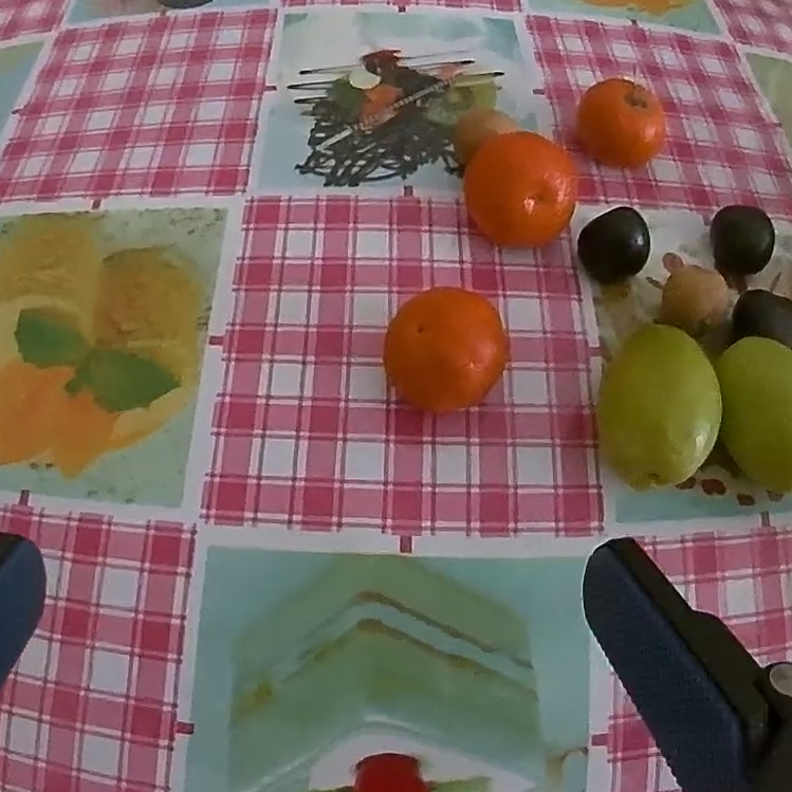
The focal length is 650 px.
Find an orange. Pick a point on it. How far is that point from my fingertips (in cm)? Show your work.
Where the fingertips would meet: pixel (307, 517), depth ≈ 13.1 cm
Orange: pixel (446, 345), depth ≈ 17.6 cm
Ahead = object depth - fingertip depth = 17.6 - 13.1 = 4.5 cm
Right of the fingertips ≈ 3.8 cm
Down from the fingertips ≈ -3.6 cm
Total distance = √(ahead² + right² + down²) = √(4.5² + 3.8² + (-3.6)²) = 6.9 cm
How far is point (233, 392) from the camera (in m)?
0.207
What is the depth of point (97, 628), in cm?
17.5
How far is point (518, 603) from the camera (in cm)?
16.9
